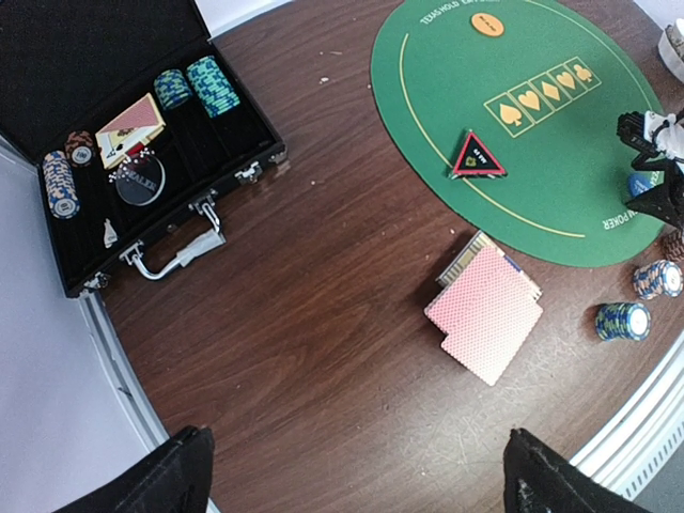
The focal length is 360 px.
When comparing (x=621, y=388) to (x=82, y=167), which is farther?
(x=82, y=167)

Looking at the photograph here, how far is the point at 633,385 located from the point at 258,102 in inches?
22.25

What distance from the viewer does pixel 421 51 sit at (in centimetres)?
40.4

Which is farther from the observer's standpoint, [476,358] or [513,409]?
[513,409]

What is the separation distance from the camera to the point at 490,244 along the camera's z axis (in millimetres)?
334

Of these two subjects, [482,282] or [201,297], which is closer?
[482,282]

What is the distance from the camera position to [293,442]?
0.318 m

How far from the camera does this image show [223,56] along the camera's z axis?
409 millimetres

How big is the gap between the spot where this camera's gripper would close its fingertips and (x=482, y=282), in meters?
0.250

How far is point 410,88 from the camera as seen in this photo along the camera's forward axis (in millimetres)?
391

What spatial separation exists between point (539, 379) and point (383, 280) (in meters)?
0.196

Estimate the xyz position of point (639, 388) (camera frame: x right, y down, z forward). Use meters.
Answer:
(0.348, 0.146, 0.321)

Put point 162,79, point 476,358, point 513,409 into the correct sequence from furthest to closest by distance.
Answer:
point 162,79 > point 513,409 > point 476,358

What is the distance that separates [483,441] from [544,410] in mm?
74

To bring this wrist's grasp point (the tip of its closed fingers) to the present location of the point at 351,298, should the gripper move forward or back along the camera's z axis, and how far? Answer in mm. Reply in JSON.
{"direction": "forward", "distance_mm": 253}

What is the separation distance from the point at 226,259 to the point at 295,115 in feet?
0.593

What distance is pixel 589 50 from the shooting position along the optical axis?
1.364ft

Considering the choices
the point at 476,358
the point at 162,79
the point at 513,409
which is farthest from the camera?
the point at 162,79

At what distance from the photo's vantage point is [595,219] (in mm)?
359

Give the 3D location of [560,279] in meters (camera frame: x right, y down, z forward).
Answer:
(0.229, 0.013, 0.348)

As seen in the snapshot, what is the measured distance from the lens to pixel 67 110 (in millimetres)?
331

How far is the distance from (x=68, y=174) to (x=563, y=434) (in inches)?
25.80

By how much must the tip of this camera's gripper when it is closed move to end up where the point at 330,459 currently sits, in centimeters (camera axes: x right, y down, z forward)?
(-2.1, 13.3, 22.2)

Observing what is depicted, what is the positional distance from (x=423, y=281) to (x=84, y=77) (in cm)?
46.9

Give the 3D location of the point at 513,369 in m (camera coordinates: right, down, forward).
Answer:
(0.165, 0.103, 0.330)

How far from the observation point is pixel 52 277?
352 millimetres

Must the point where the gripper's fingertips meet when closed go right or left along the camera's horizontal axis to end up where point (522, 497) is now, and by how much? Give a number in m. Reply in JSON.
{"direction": "right", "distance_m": 0.046}
